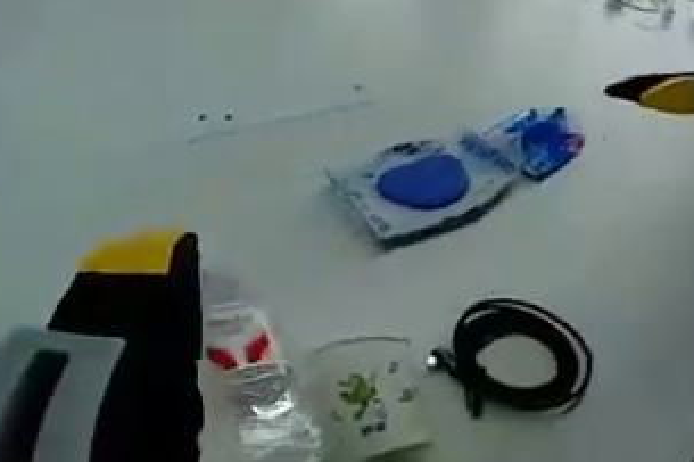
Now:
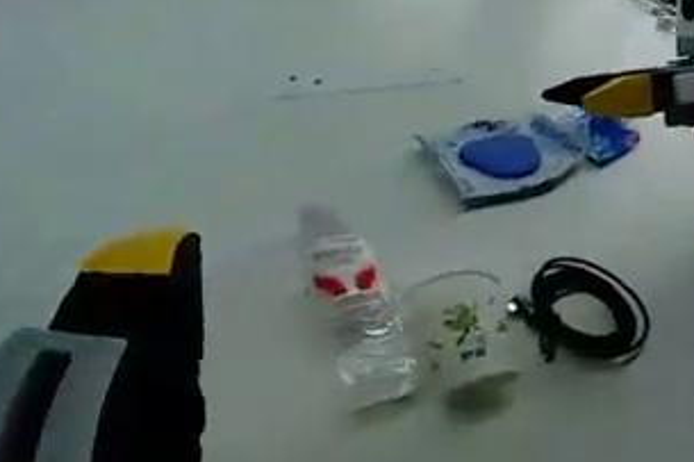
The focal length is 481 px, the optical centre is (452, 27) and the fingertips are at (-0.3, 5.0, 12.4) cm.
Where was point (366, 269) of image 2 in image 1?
[258, 339]
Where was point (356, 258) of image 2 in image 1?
[246, 327]
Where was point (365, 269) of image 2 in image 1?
[256, 339]
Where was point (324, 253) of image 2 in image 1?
[214, 322]
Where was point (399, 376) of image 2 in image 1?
[305, 447]
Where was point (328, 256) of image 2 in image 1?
[218, 325]
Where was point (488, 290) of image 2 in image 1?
[391, 354]
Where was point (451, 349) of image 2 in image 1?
[350, 423]
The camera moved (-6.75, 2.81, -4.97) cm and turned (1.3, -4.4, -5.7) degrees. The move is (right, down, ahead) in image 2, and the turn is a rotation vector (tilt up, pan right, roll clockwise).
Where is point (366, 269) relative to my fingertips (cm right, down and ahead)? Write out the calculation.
Same point in image 1: (258, 339)
Lens distortion: too large to triangulate
Estimated depth ≈ 29.7 cm
Right of the camera ≈ -5.9 cm
Down from the camera ≈ 16.7 cm
Offset = (right, down, depth) - fingertips = (-5.9, 16.7, 29.7) - (-0.3, 5.0, 12.4) = (-5.6, 11.7, 17.3) cm
Would closing now pinch that exact spot? no
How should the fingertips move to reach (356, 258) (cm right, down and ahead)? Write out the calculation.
Same point in image 1: (246, 327)
Lens distortion: too large to triangulate
Estimated depth ≈ 30.4 cm
Right of the camera ≈ -6.7 cm
Down from the camera ≈ 16.2 cm
Offset = (right, down, depth) - fingertips = (-6.7, 16.2, 30.4) - (-0.3, 5.0, 12.4) = (-6.4, 11.2, 18.0) cm
Would closing now pinch that exact spot? no
